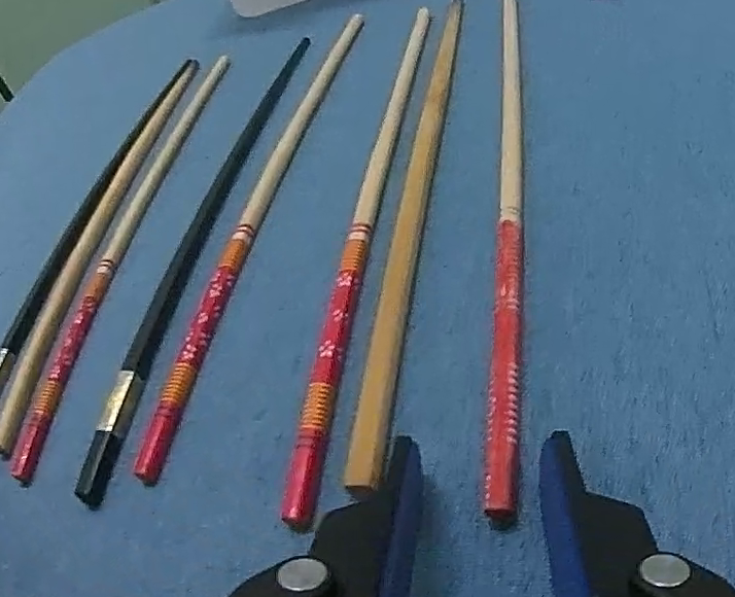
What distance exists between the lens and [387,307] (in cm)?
16.1

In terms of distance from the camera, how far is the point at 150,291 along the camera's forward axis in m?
0.211

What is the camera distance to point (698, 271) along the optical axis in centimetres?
13.8

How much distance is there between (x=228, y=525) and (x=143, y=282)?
106 mm

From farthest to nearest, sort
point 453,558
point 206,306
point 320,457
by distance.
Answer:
point 206,306 → point 320,457 → point 453,558

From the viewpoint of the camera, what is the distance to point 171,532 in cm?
14.6

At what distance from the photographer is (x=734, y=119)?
0.168 meters

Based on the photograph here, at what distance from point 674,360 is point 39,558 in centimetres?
17.7

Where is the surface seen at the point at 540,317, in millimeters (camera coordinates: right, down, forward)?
(41, 5, 148)

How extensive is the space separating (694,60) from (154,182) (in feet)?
0.721

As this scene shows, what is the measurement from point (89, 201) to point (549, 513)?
0.812 ft

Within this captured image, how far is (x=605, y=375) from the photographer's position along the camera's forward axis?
131mm

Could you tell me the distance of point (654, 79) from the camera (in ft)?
0.631

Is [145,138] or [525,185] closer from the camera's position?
[525,185]

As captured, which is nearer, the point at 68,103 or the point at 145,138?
the point at 145,138

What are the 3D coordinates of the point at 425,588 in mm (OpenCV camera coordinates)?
(10, 57, 116)

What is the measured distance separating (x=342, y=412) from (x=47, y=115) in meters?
0.379

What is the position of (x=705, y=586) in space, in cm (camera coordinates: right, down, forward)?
(4.1, 3.7, 6.5)

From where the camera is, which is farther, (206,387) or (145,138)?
(145,138)

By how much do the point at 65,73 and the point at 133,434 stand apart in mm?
414

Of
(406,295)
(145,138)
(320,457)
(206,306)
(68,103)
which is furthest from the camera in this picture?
(68,103)

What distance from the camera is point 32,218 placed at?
297 millimetres

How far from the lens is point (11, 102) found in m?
0.489
